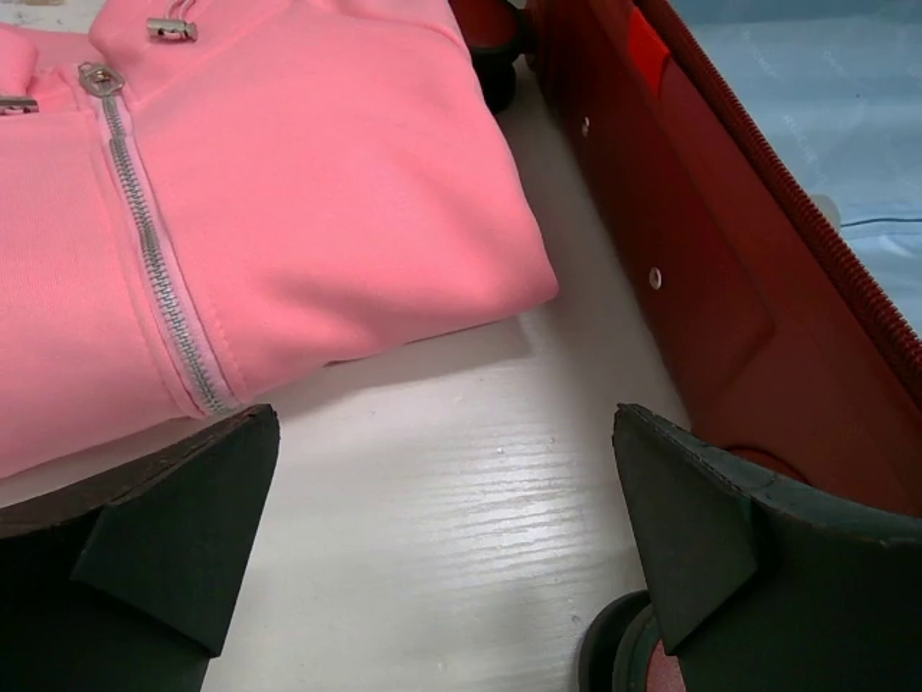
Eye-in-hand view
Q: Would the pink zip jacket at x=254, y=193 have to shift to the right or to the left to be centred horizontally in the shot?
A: right
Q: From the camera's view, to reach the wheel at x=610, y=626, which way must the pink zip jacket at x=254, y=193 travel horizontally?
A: right
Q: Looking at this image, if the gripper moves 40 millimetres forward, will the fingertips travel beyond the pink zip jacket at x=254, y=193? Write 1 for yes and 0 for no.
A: 0
